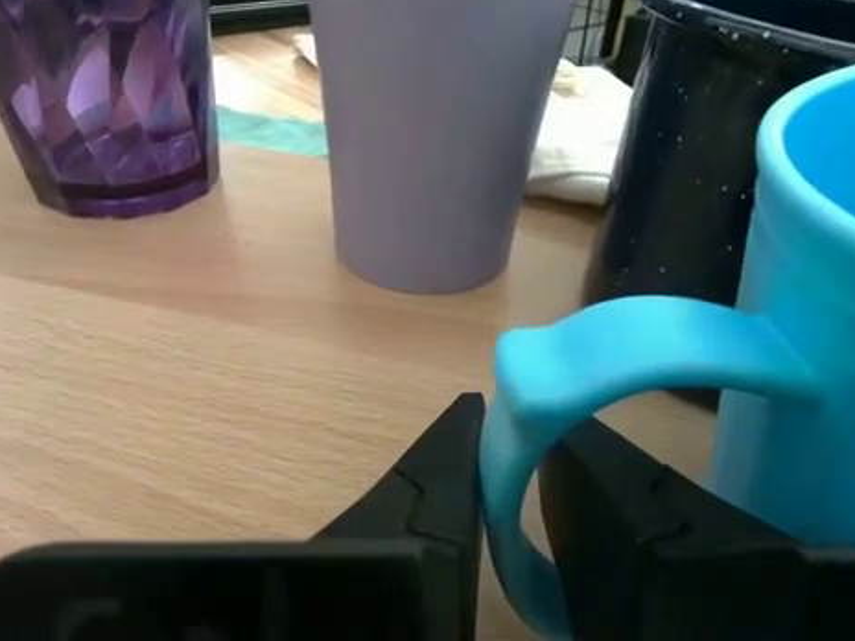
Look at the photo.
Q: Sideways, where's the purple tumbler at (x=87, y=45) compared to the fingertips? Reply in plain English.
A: To line the gripper up with the purple tumbler at (x=87, y=45), it needs to move 4.6 in left.
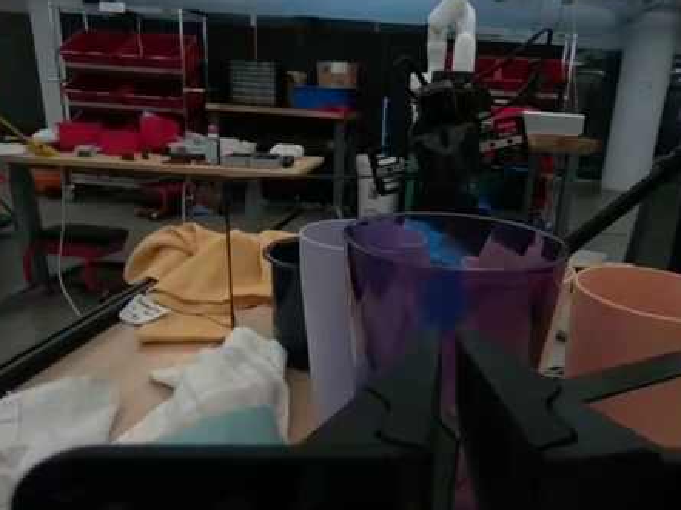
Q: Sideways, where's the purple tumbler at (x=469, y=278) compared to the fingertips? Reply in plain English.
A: To line the gripper up with the purple tumbler at (x=469, y=278), it needs to move 0.4 in right.
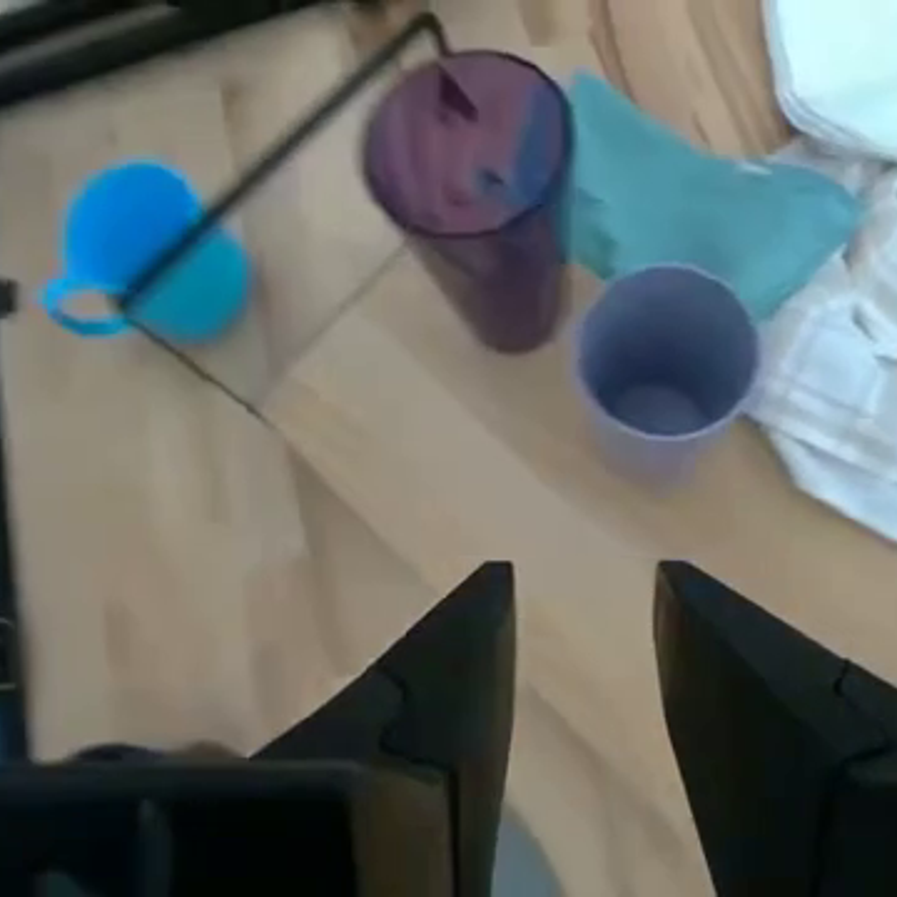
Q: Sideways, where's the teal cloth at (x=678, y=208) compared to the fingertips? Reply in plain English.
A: To line the gripper up with the teal cloth at (x=678, y=208), it needs to move 3.5 in right.
